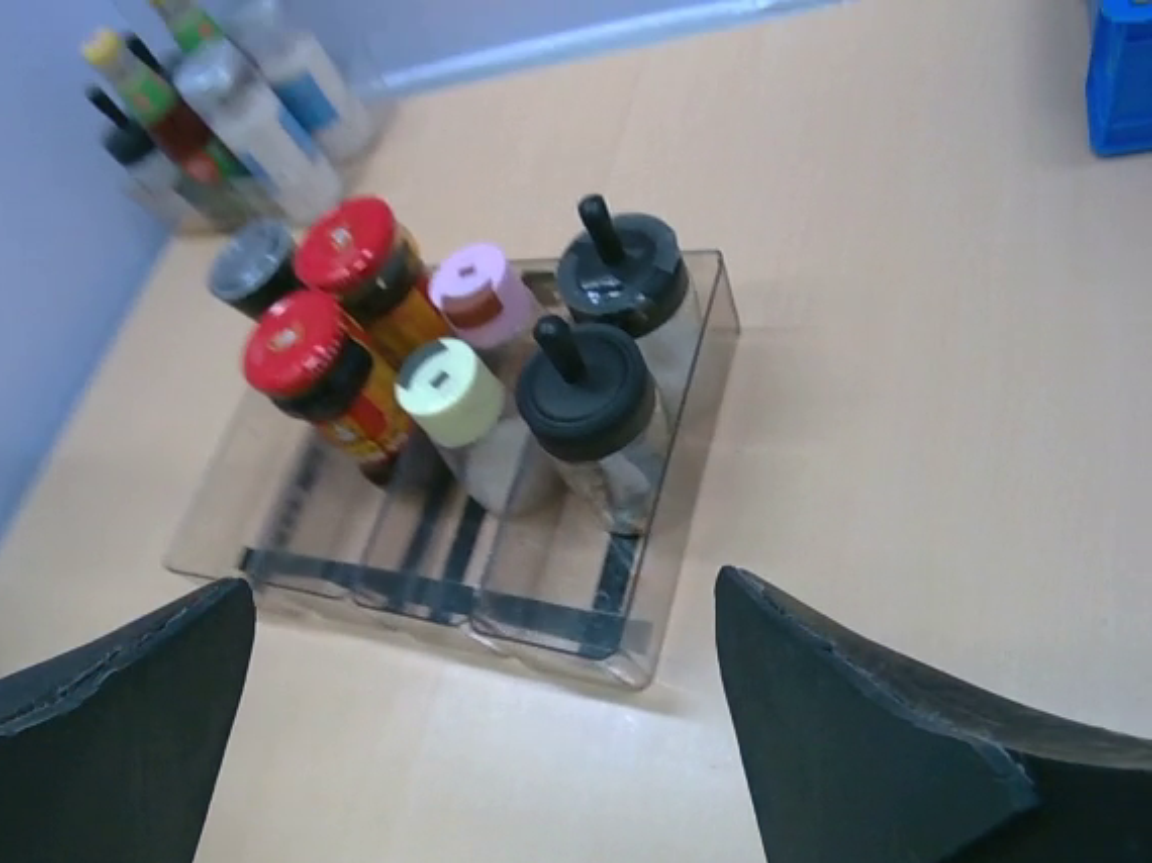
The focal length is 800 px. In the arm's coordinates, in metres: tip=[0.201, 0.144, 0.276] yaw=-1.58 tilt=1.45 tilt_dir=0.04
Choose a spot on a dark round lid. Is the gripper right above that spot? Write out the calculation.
Dark round lid: pixel (583, 395)
Spot straight below the gripper: (753, 820)
Offset right in the image ≈ -0.024 m
Offset up in the image ≈ 0.162 m
Image right, in the arm's axes = (cos(yaw), sin(yaw)) = (cos(-1.58), sin(-1.58)) = (-0.009, -1.000)
Image up, in the arm's axes = (-sin(yaw), cos(yaw)) = (1.000, -0.009)
Move = offset right · image right + offset up · image up = -0.024 · (-0.009, -1.000) + 0.162 · (1.000, -0.009) = (0.162, 0.023) m
Target = tip + move = (0.201, 0.144) + (0.162, 0.023) = (0.363, 0.167) m
Distance to move = √(0.162² + 0.023²) = 0.164 m
Lined up (within 0.02 m)? 0.164 ≥ 0.02, so no
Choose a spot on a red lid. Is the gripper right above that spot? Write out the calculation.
Red lid: pixel (346, 247)
Spot straight below the gripper: (753, 820)
Offset right in the image ≈ -0.145 m
Offset up in the image ≈ 0.288 m
Image right, in the arm's axes = (cos(yaw), sin(yaw)) = (cos(-1.58), sin(-1.58)) = (-0.009, -1.000)
Image up, in the arm's axes = (-sin(yaw), cos(yaw)) = (1.000, -0.009)
Move = offset right · image right + offset up · image up = -0.145 · (-0.009, -1.000) + 0.288 · (1.000, -0.009) = (0.289, 0.142) m
Target = tip + move = (0.201, 0.144) + (0.289, 0.142) = (0.490, 0.286) m
Distance to move = √(0.289² + 0.142²) = 0.322 m
Lined up (within 0.02 m)? 0.322 ≥ 0.02, so no
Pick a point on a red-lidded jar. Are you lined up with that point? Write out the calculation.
Red-lidded jar: pixel (310, 358)
Spot straight below the gripper: (753, 820)
Offset right in the image ≈ -0.162 m
Offset up in the image ≈ 0.217 m
Image right, in the arm's axes = (cos(yaw), sin(yaw)) = (cos(-1.58), sin(-1.58)) = (-0.009, -1.000)
Image up, in the arm's axes = (-sin(yaw), cos(yaw)) = (1.000, -0.009)
Move = offset right · image right + offset up · image up = -0.162 · (-0.009, -1.000) + 0.217 · (1.000, -0.009) = (0.218, 0.160) m
Target = tip + move = (0.201, 0.144) + (0.218, 0.160) = (0.419, 0.304) m
Distance to move = √(0.218² + 0.160²) = 0.270 m
Lined up (within 0.02 m)? 0.270 ≥ 0.02, so no
